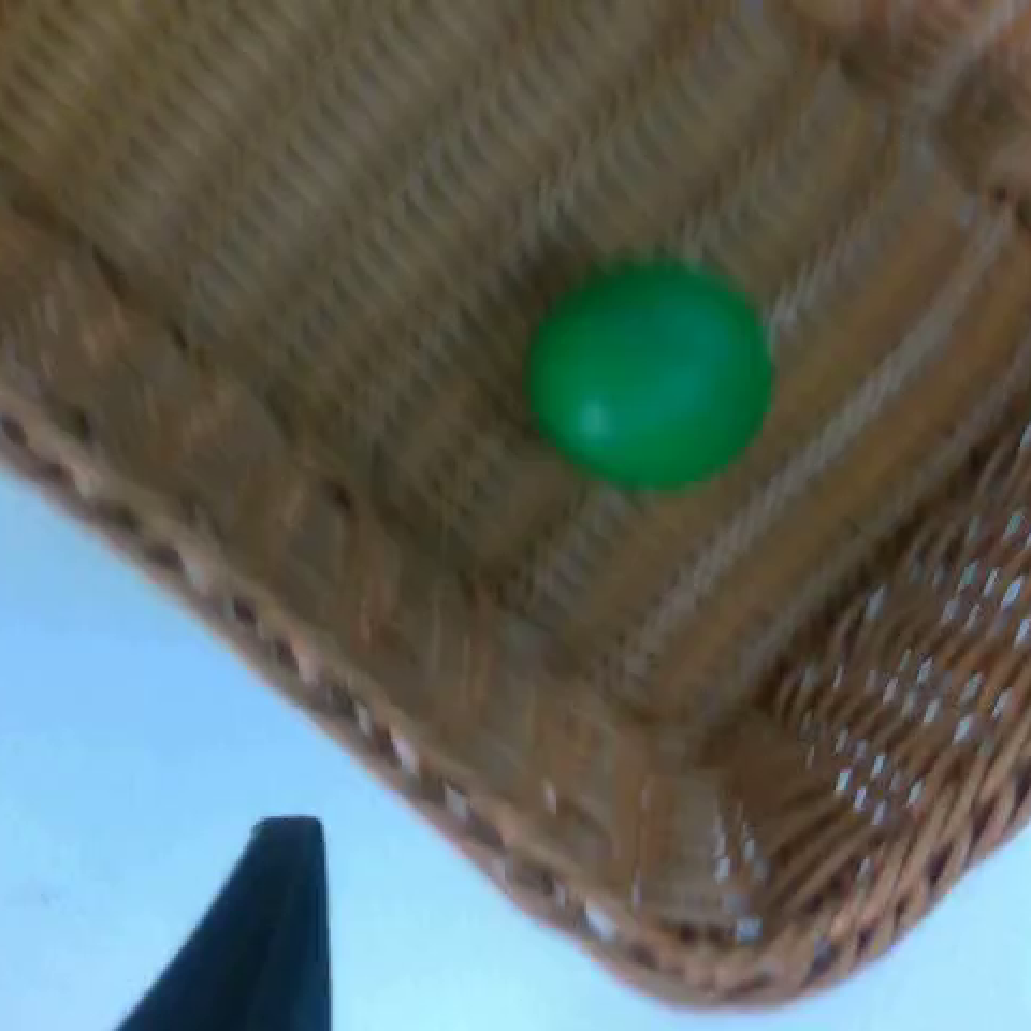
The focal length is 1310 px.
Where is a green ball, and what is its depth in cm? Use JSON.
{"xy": [654, 374], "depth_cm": 23.6}
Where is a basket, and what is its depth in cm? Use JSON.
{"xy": [224, 263], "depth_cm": 26.2}
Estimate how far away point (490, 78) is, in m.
0.255
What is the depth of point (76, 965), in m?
0.291
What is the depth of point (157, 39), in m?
0.257
